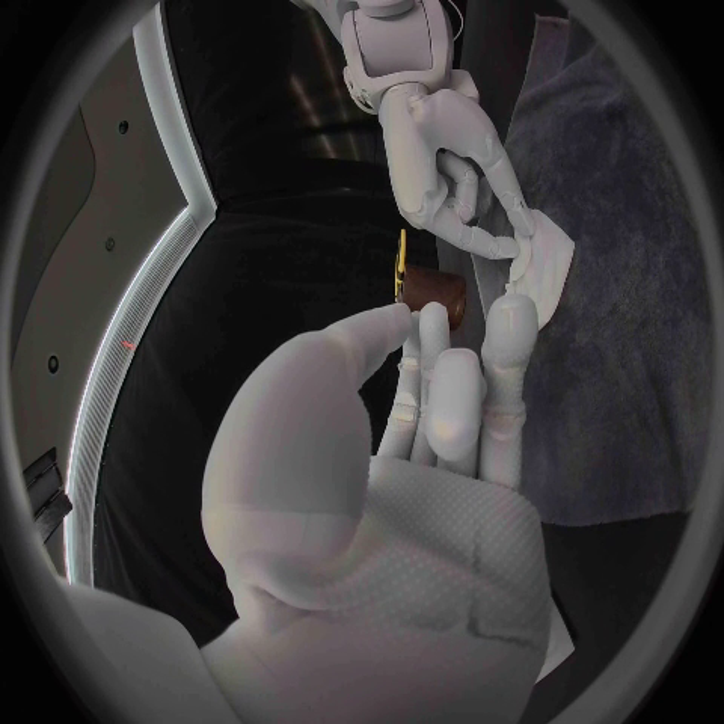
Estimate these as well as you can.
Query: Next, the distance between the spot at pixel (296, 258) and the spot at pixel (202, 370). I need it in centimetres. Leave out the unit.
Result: 64.2
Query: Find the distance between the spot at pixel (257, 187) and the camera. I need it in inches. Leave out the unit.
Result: 41.2
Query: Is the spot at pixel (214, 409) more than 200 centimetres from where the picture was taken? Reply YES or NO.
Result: NO.
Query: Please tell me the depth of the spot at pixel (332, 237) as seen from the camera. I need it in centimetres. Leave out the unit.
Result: 106.6
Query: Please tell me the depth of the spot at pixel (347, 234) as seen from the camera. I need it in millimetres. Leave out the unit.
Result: 1075
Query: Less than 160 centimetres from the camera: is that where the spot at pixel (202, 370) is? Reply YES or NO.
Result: YES.
